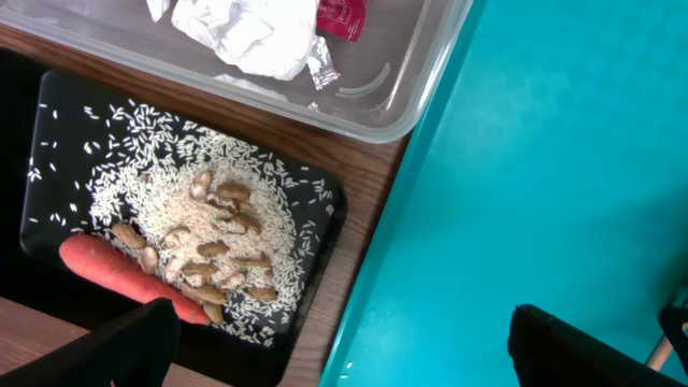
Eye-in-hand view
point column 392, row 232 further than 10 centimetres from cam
Yes.
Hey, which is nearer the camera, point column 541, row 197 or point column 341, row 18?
Of point column 341, row 18 and point column 541, row 197, the one nearer the lens is point column 341, row 18.
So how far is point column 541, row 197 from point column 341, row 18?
Between point column 541, row 197 and point column 341, row 18, the distance is 18.9 centimetres.
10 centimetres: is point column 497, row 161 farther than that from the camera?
Yes.
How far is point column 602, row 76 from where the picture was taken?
Relative to the camera, point column 602, row 76 sits at a depth of 23.4 centimetres.
